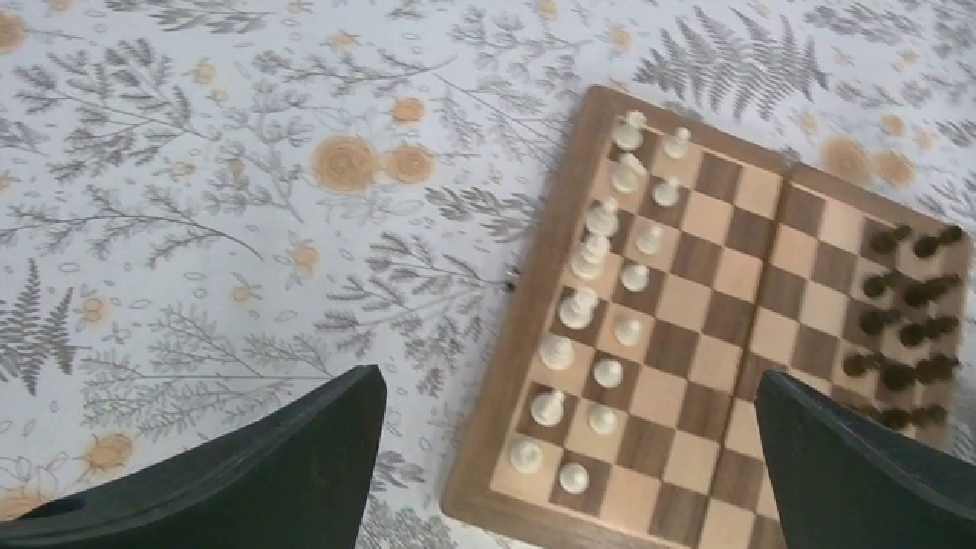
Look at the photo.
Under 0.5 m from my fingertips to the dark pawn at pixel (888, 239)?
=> yes
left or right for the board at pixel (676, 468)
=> right
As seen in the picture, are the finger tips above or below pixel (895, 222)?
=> below
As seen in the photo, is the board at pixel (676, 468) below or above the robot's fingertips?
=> below
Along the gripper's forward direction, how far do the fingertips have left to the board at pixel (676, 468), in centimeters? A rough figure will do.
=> about 9 cm
